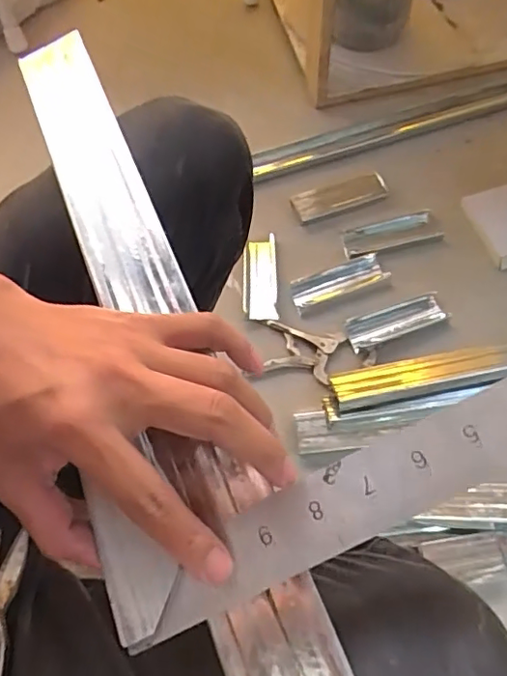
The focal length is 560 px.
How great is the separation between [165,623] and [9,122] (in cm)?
107.0

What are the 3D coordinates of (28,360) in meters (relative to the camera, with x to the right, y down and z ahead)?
(-0.101, 0.010, 0.253)

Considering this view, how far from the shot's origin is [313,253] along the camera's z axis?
0.828m

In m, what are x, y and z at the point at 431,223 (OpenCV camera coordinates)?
(0.269, -0.174, 0.836)

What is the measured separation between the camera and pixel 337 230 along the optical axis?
0.811 meters

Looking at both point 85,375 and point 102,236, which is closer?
point 85,375

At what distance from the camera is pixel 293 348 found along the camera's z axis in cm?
74.9

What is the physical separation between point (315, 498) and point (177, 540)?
0.209ft

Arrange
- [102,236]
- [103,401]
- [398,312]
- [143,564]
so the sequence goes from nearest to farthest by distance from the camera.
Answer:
[103,401]
[143,564]
[102,236]
[398,312]

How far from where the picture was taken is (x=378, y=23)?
0.855 meters

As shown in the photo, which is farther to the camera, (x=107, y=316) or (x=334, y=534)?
(x=107, y=316)

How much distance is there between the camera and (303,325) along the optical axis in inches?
30.03

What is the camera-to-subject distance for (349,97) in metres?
0.919

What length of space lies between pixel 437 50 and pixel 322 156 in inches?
10.70

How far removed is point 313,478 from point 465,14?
3.248 ft

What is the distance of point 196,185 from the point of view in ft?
1.191

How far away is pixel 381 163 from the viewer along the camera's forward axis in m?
0.873

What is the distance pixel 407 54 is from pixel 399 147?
159 mm

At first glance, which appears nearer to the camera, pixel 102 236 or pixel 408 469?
pixel 408 469

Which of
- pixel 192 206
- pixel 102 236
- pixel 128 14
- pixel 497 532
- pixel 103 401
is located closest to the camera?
pixel 103 401

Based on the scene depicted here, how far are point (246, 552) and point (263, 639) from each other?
0.035 meters

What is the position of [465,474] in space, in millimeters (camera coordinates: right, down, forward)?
(92, 59, 246)

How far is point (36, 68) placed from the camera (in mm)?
398
